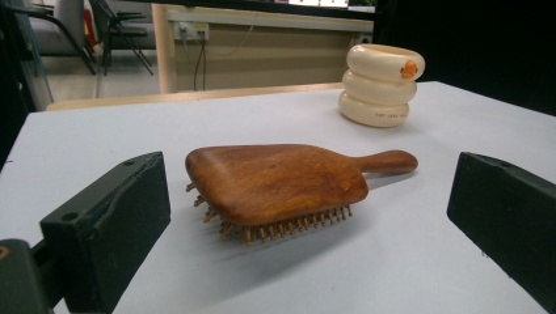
From the lens, pixel (390, 234) is about 8.5 inches away.
From the camera's viewpoint, the farther of pixel (354, 93) and pixel (407, 228) is pixel (354, 93).
Of pixel (441, 215) and pixel (109, 26), the shallower in depth is pixel (441, 215).
From the camera's viewpoint, the farther of pixel (437, 207) and pixel (300, 157) is pixel (437, 207).
